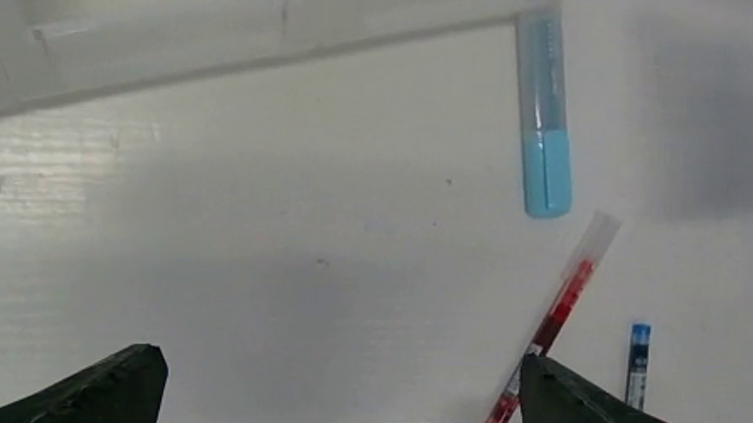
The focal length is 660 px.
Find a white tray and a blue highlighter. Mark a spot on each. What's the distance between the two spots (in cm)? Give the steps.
White tray: pixel (162, 34), depth ≈ 24.6 cm
Blue highlighter: pixel (546, 115), depth ≈ 33.8 cm
Difference across the image ≈ 16.9 cm
Depth difference = 33.8 - 24.6 = 9.2 cm
Total distance = √(difference across the image² + depth difference²) = √(16.9² + 9.2²) = 19.2 cm
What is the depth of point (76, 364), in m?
0.291
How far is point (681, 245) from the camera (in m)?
0.393
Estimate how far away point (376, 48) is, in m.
0.315
